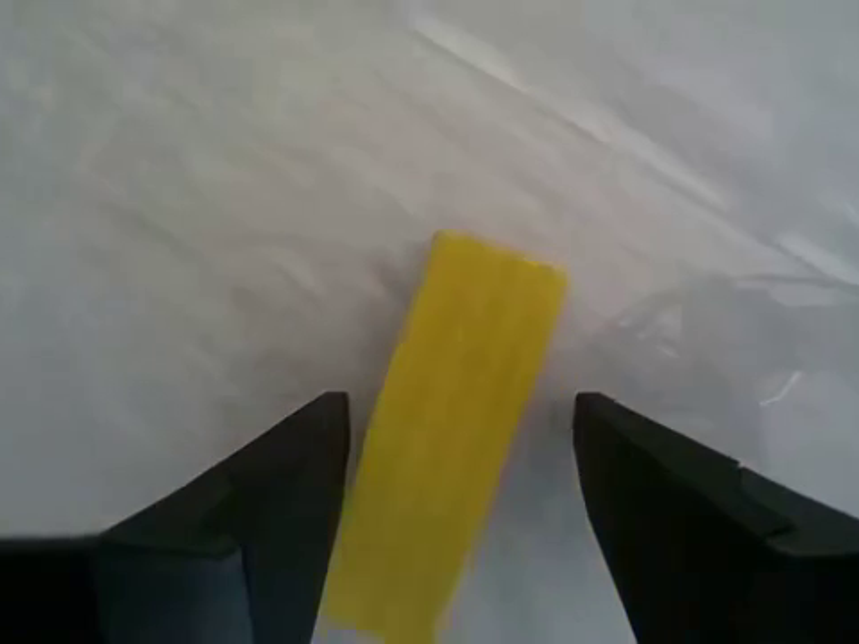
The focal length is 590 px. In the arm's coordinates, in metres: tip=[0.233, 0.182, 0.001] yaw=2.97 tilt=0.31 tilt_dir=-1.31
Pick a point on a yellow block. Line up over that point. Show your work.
Yellow block: pixel (467, 360)
Going straight down, the gripper lands at: (466, 421)
Error right in the image ≈ 0.000 m
Error up in the image ≈ 0.012 m
Image right, in the arm's axes = (cos(yaw), sin(yaw)) = (cos(2.97), sin(2.97)) = (-0.985, 0.171)
Image up, in the arm's axes = (-sin(yaw), cos(yaw)) = (-0.171, -0.985)
Move = error right × image right + error up × image up = 0.000 × (-0.985, 0.171) + 0.012 × (-0.171, -0.985) = (-0.002, -0.012) m
Goal = tip + move = (0.233, 0.182) + (-0.002, -0.012) = (0.231, 0.170) m
Distance to move = √((-0.002)² + (-0.012)²) = 0.012 m
Lined up to begin with (within 0.02 m)? 0.012 < 0.02, so yes
